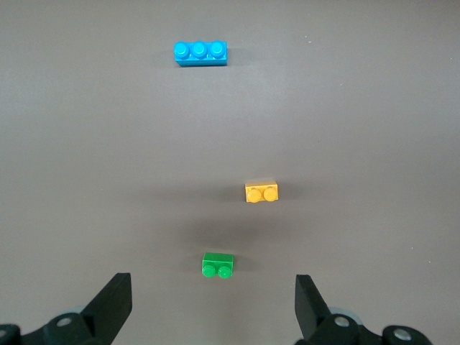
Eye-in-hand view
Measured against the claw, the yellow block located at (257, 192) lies right.
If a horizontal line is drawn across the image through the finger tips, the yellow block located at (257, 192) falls above it.
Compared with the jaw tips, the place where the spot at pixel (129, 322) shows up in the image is lower.
